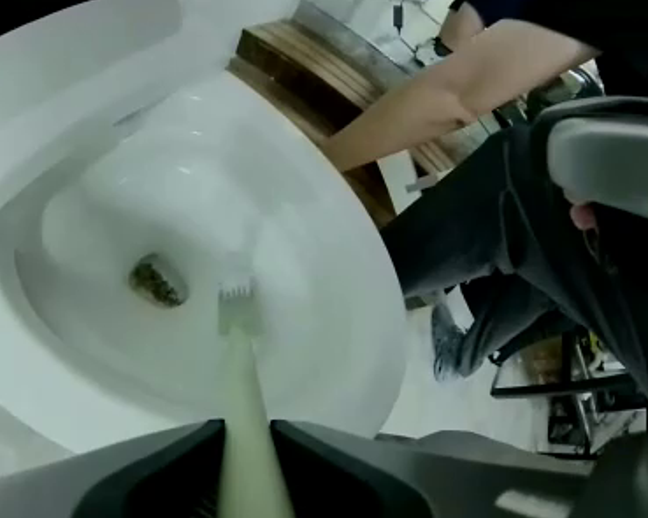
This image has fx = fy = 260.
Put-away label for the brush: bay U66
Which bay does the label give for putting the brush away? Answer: Bay U66
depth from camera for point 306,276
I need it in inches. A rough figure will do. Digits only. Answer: 13
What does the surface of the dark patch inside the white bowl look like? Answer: It has a mottled, speckled look with dark and lighter flecks.
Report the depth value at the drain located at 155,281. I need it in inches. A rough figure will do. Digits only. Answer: 15
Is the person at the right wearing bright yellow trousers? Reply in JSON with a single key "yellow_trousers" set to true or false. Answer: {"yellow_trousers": false}
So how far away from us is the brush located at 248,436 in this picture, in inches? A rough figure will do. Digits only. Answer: 3
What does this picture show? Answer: A gripper holds a pale-handled brush inside a white toilet-like bowl with a dark speckled patch in it, while a person in dark clothes is nearby on the right.
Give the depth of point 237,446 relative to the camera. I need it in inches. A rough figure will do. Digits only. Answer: 3
